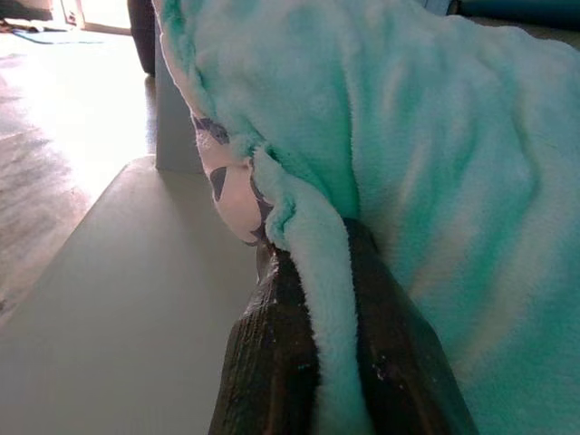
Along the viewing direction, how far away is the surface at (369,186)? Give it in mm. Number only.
93

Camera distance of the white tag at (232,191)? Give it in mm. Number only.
101

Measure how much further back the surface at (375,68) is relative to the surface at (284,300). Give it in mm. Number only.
38

